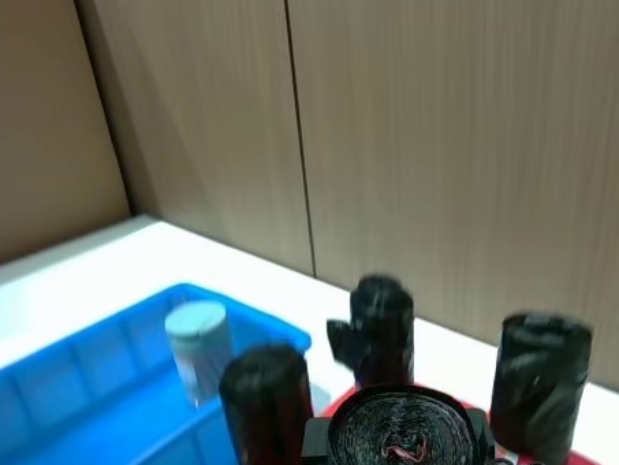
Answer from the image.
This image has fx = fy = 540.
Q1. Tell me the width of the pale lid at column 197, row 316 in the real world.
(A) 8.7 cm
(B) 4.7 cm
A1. B

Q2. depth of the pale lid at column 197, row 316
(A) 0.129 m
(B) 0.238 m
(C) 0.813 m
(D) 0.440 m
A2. D

